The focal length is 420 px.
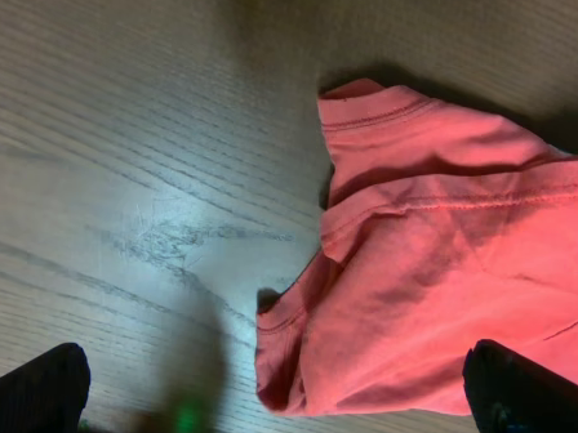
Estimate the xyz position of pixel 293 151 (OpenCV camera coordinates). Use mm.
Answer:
(2, -38, 244)

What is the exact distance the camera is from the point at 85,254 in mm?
256

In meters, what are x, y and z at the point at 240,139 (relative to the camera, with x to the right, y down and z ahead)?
(-0.028, -0.044, 0.240)

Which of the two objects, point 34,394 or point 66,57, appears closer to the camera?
point 34,394

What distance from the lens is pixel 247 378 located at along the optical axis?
0.968 feet

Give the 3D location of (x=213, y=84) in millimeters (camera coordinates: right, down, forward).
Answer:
(-42, -73, 229)

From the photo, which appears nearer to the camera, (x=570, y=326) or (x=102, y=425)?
(x=570, y=326)

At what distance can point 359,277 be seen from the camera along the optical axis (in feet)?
0.77

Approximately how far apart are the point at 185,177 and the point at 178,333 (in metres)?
0.11

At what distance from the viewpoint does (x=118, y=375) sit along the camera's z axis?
287mm

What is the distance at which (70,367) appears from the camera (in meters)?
0.09

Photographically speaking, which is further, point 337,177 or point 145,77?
point 337,177

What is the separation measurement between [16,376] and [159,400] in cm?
25.0

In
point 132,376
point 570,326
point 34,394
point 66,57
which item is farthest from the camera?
point 132,376

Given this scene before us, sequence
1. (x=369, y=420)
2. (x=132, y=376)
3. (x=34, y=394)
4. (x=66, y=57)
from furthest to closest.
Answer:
1. (x=369, y=420)
2. (x=132, y=376)
3. (x=66, y=57)
4. (x=34, y=394)

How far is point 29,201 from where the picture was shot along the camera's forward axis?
0.24 metres

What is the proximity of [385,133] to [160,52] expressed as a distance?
0.13 m

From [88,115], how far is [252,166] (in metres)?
0.10

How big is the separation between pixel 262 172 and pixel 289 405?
0.499ft

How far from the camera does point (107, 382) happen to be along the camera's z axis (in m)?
0.29

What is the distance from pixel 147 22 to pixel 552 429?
233mm

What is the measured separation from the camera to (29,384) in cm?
7.2

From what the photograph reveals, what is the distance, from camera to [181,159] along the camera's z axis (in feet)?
0.79
